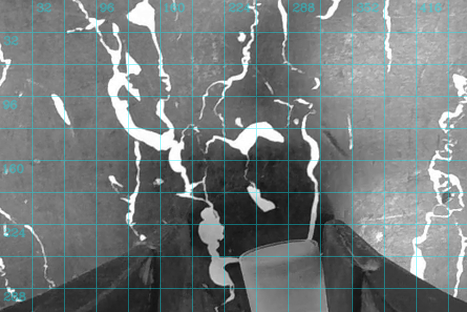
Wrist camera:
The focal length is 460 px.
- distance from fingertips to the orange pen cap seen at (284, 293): 2.3 cm
